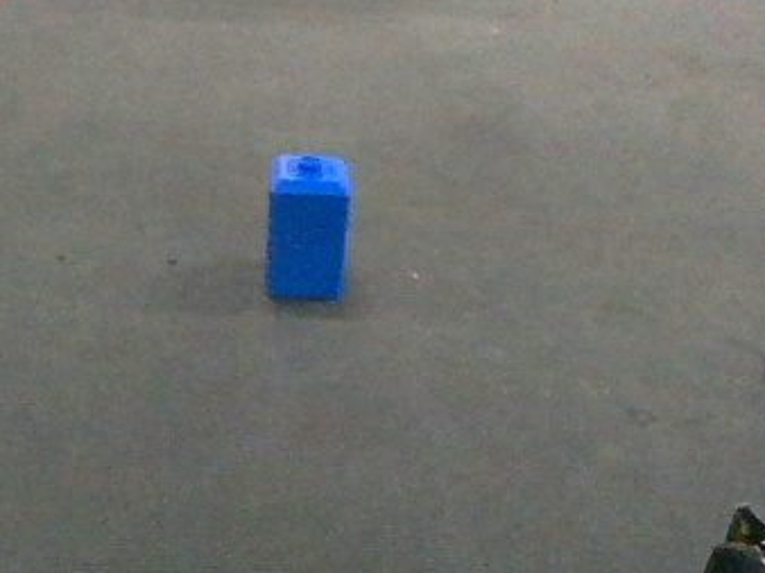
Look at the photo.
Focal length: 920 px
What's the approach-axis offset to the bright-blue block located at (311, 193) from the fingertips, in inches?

Something like 15.6 in.

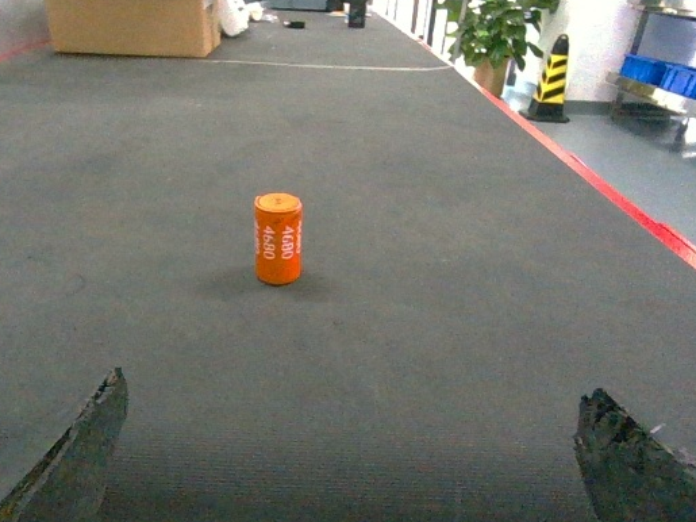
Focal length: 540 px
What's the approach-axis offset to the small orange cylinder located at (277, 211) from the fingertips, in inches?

Something like 14.8 in.

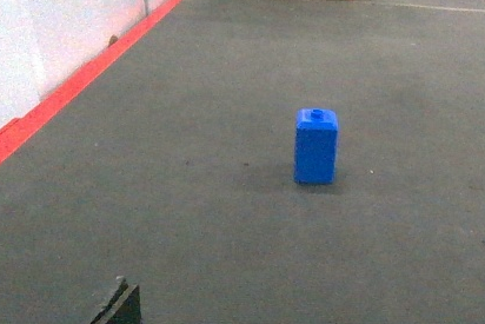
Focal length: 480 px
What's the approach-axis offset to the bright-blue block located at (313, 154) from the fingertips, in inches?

Something like 15.5 in.

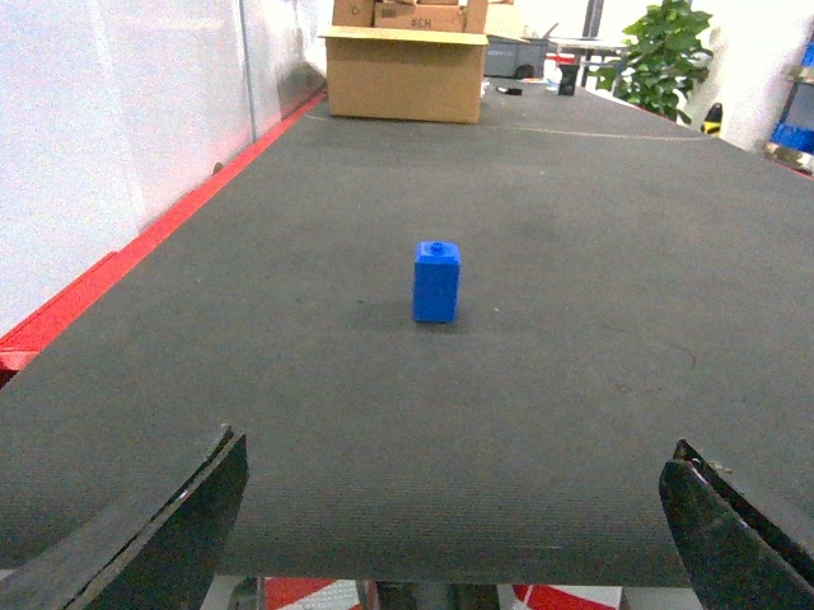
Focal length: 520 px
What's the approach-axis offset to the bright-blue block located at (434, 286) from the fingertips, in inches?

Something like 15.6 in.

